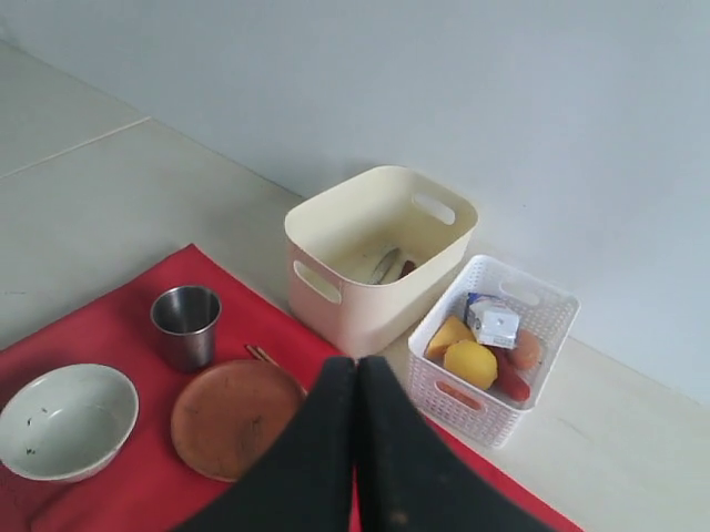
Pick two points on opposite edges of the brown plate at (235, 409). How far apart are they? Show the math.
Actual span ≈ 14.3 cm
Edge pixels: (185, 462), (274, 366)
Apparent span = √((274 − 185)² + (462 − 366)²) = 131 px
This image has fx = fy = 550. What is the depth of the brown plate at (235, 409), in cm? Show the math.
Distance from the camera = focal length × actual span ÷ apparent span = 550 × 14.3 ÷ 131 = 60.0 cm
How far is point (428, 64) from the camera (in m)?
0.693
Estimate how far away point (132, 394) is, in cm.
57.4
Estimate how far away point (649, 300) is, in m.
0.674
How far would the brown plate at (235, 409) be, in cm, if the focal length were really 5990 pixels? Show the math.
Distance from the camera = focal length × actual span ÷ apparent span = 5990 × 14.3 ÷ 131 = 653.9 cm
